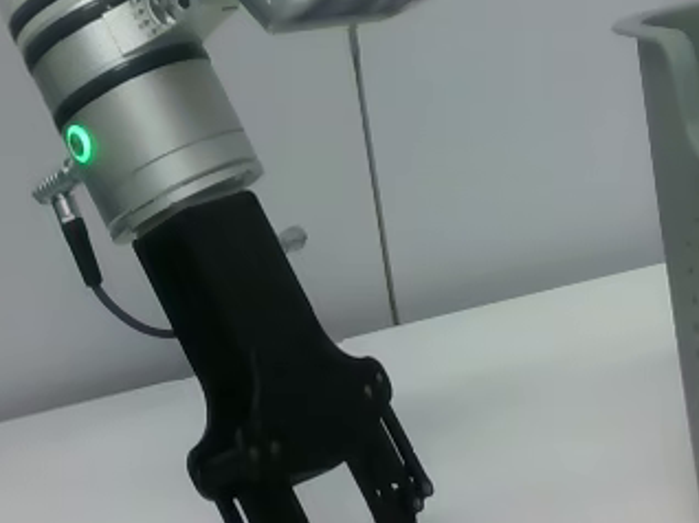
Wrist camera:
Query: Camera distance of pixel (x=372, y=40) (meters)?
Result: around 0.791 meters
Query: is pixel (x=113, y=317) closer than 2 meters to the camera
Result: yes
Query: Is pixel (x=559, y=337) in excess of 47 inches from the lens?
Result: no
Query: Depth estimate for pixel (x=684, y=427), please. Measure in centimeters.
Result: around 61.4 centimeters
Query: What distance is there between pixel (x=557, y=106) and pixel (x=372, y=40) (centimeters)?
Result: around 12.7 centimeters
